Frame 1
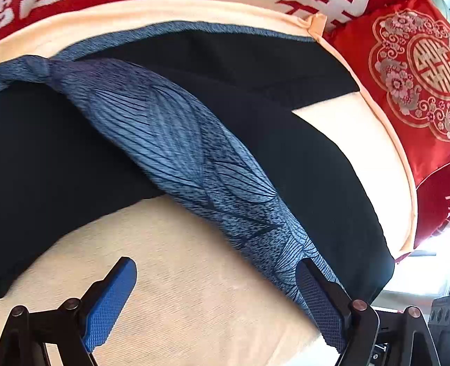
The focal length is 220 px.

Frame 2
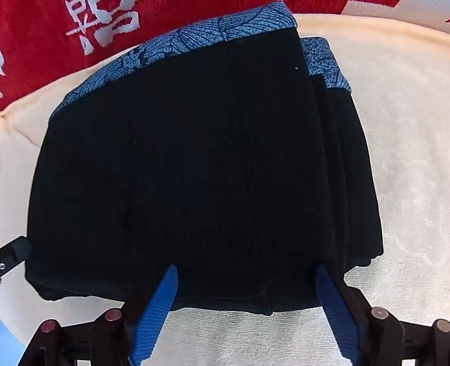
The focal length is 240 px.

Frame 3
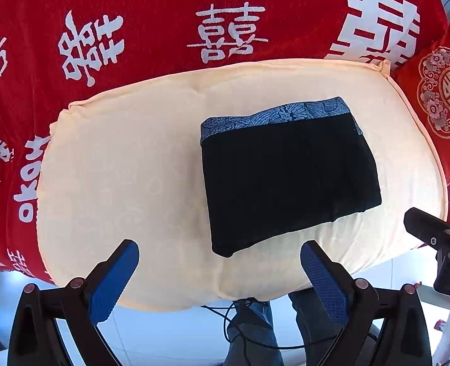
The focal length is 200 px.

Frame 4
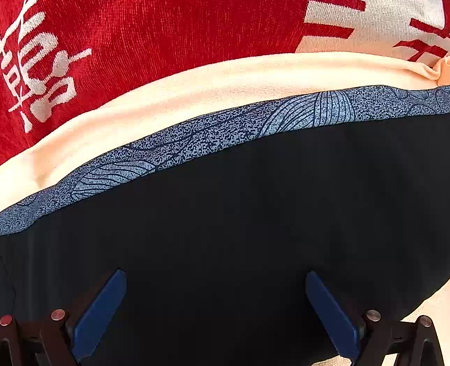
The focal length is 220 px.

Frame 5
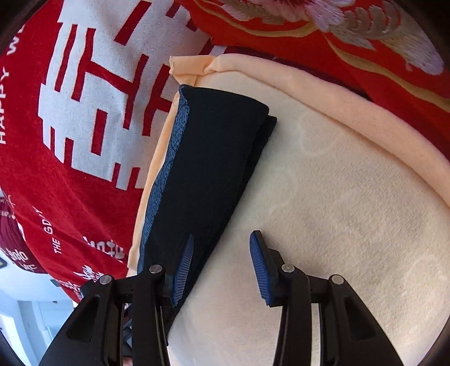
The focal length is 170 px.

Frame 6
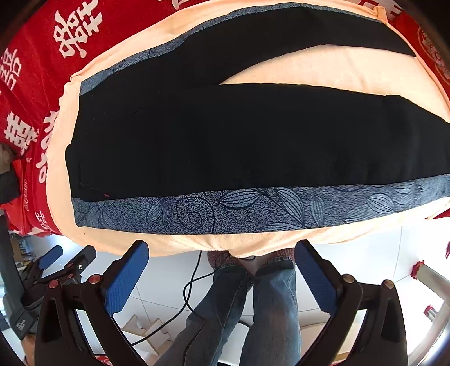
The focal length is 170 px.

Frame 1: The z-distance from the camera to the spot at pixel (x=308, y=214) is 15.9 centimeters.
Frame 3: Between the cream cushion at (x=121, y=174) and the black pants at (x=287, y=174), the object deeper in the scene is the cream cushion.
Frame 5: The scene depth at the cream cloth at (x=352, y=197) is 8.1 centimeters.
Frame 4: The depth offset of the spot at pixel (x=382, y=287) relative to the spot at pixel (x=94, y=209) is -5.5 centimeters.
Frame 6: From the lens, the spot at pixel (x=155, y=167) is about 21.9 centimeters away.
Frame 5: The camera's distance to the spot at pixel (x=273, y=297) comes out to 6.4 centimeters.
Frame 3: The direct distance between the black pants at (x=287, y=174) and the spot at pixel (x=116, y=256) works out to 23.8 centimeters.
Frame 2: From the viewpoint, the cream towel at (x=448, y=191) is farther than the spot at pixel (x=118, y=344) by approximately 7.5 centimeters.
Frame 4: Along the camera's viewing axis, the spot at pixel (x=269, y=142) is 15.5 centimeters out.
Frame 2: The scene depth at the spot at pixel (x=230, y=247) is 12.8 centimeters.
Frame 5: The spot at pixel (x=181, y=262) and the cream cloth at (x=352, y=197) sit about 10.3 centimeters from each other.
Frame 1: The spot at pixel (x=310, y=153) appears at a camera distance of 17.2 centimeters.
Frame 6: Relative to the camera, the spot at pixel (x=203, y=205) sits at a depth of 20.5 centimeters.
